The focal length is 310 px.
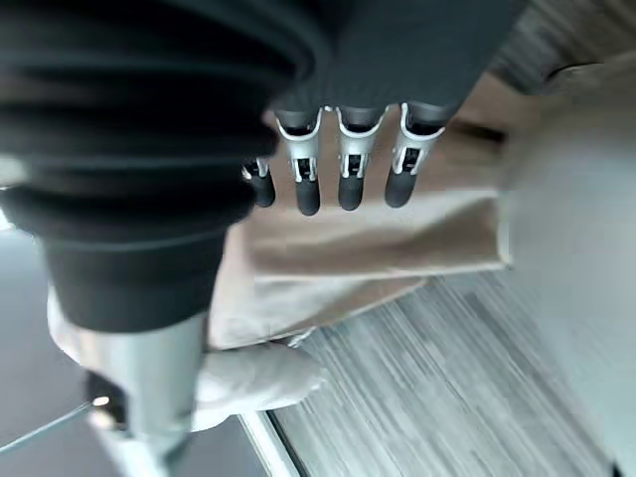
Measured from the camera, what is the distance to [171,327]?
8.3 centimetres

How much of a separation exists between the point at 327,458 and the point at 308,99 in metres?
1.417

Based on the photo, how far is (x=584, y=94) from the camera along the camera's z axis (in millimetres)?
223

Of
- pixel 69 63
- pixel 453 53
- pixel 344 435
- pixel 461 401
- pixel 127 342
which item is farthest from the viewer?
pixel 344 435

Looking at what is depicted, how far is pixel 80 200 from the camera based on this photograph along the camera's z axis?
5.1 centimetres

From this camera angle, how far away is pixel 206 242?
67 mm

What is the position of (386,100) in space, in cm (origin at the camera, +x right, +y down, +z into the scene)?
(2.2, -4.0, 8.2)

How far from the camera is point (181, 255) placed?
0.214 feet

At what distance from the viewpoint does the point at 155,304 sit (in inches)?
2.81

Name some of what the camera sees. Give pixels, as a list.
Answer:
- beige sheet [397,239]

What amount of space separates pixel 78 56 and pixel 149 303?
0.049m

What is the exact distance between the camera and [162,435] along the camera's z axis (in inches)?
5.64

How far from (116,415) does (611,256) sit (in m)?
0.282

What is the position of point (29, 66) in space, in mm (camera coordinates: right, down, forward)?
(-34, -23, 38)

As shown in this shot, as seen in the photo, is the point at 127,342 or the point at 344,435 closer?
the point at 127,342

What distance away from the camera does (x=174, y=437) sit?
0.148 metres

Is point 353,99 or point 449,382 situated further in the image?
point 449,382

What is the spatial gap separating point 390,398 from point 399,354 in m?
0.159
